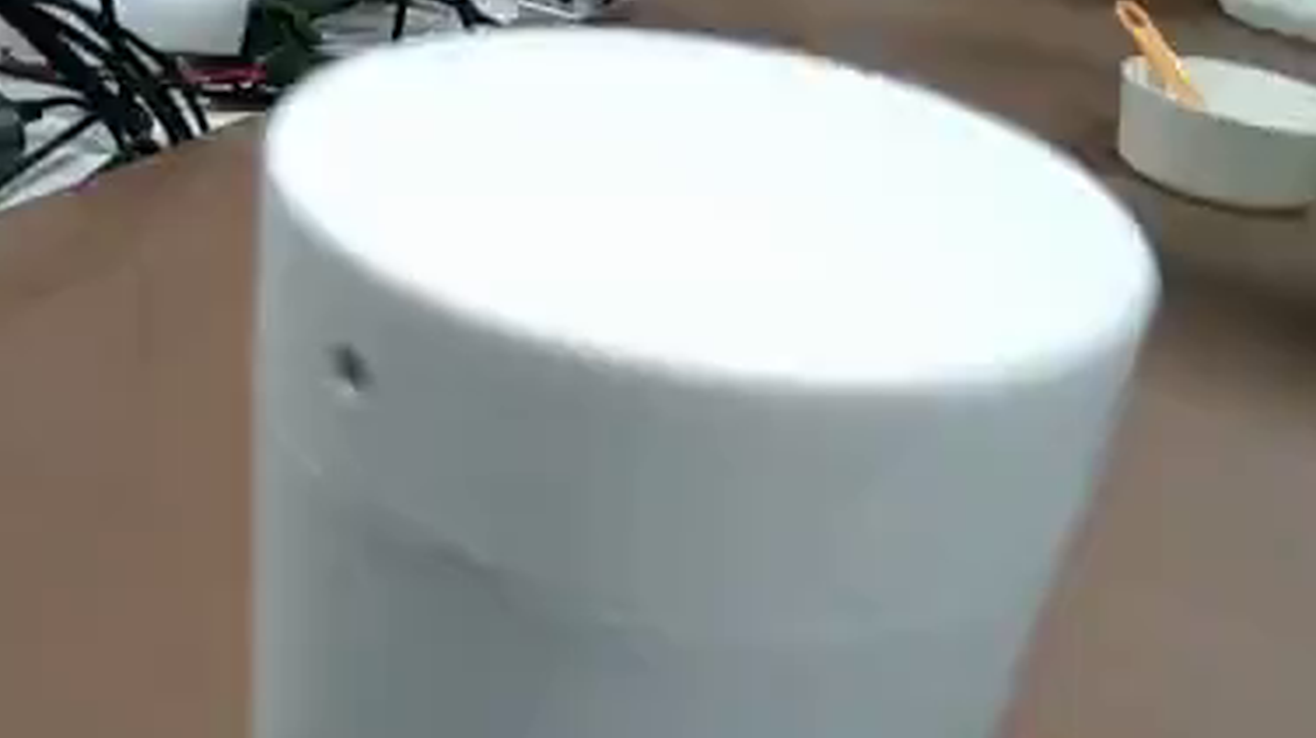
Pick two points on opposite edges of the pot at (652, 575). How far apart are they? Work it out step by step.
Real size ≈ 5.3 cm
Opposite edges: (254, 613), (1034, 622)
Size in pixels = sqrt((1034 - 254)^2 + (622 - 613)^2) = 780 px
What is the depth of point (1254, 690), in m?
0.332
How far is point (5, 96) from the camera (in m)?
0.546
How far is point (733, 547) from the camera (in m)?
0.072
